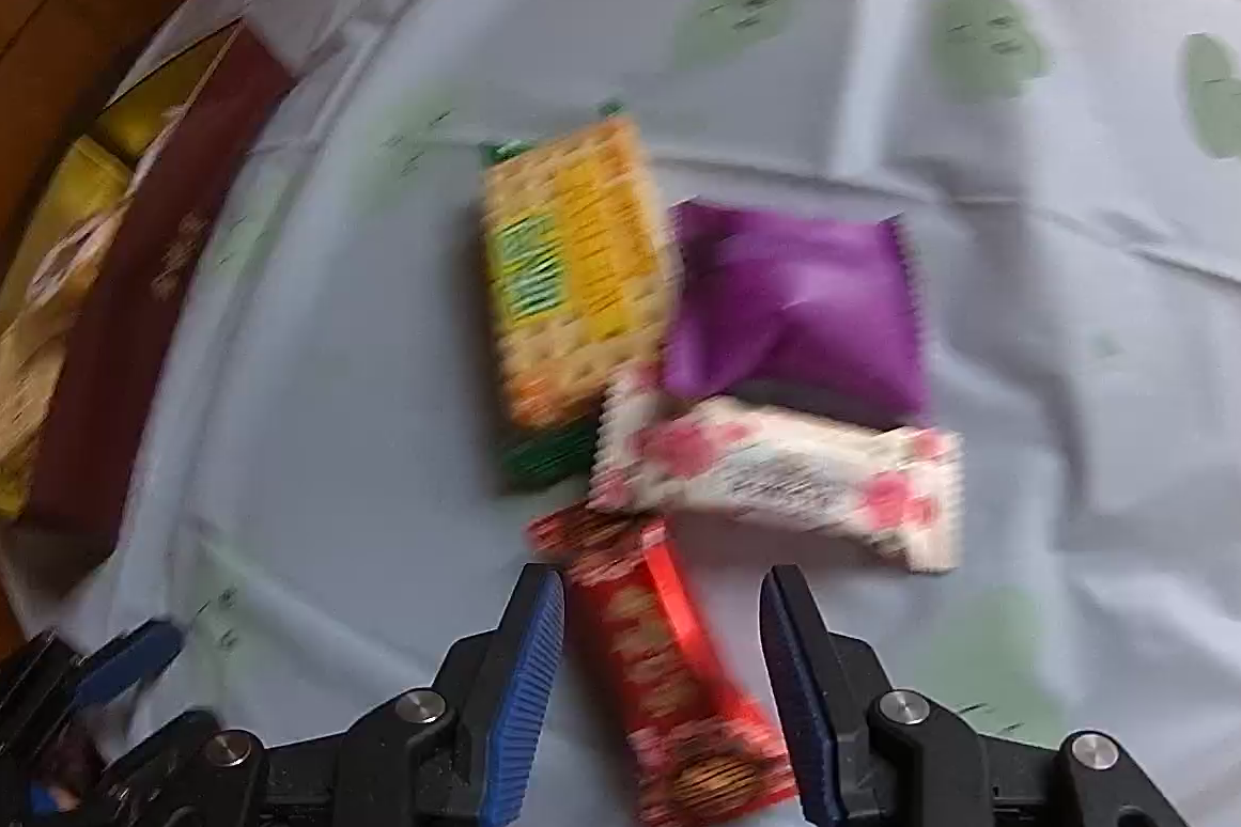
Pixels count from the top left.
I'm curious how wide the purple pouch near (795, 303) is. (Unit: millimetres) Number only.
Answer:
55
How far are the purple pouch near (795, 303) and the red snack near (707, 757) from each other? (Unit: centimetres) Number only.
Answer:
9.8
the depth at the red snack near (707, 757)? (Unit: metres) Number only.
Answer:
0.123
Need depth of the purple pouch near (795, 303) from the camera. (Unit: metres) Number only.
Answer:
0.137
